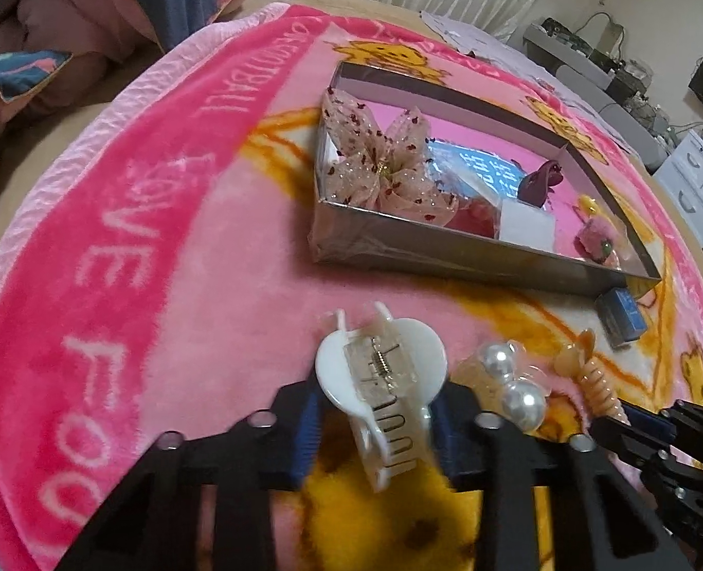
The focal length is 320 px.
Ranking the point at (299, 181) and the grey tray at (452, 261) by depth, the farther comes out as the point at (299, 181).
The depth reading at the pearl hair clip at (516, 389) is 11 cm.
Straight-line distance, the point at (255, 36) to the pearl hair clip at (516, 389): 51 cm.
